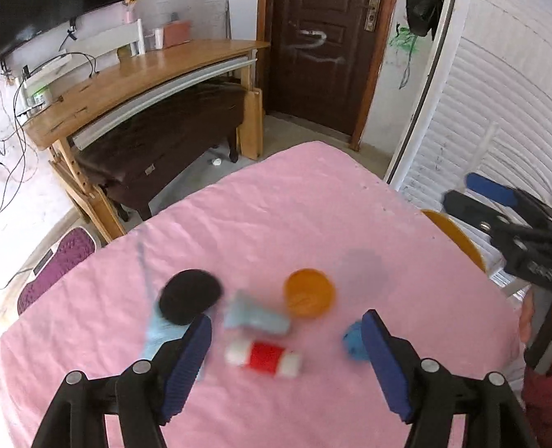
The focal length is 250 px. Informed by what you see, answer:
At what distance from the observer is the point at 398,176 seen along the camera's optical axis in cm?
102.3

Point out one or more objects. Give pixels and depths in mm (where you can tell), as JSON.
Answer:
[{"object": "blue scrap", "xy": [355, 340]}, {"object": "black disc", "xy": [189, 297], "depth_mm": 195}, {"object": "orange cup", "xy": [309, 293], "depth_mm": 195}]

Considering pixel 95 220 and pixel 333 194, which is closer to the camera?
pixel 333 194

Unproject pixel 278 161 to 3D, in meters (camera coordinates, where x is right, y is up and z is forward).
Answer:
(0.003, 0.082, 0.327)

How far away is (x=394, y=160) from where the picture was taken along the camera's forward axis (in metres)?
0.985

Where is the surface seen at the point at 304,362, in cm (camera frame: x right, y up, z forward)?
(2.2, -10.6, 17.2)

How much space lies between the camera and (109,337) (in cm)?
17.2

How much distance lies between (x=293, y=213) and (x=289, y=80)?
70.43 inches

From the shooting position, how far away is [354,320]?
19.6 centimetres

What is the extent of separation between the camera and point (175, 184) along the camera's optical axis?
1.406 m

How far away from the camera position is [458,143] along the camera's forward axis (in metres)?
0.757

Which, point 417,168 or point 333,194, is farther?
point 417,168

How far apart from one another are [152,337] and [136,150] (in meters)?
0.862

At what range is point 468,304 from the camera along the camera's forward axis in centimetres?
20.5

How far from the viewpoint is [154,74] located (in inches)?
29.94

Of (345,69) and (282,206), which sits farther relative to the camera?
(345,69)

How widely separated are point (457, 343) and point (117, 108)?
1004 mm

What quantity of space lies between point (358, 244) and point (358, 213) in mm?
44
